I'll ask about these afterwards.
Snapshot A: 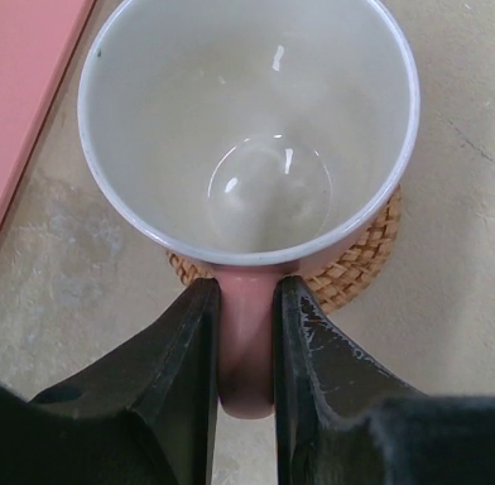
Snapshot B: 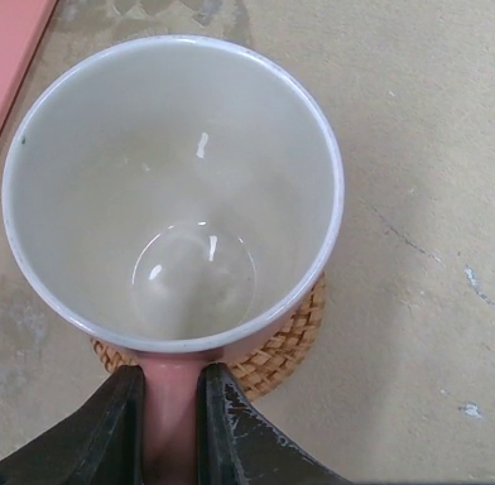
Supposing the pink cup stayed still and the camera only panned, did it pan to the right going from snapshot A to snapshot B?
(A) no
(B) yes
B
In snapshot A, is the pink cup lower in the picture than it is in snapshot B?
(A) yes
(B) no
B
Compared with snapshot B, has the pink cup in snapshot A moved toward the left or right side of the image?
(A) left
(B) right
B
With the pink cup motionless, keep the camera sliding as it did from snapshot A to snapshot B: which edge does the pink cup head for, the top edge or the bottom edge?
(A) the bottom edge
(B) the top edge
A
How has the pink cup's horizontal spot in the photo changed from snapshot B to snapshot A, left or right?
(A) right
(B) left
A
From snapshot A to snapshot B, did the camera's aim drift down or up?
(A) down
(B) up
B
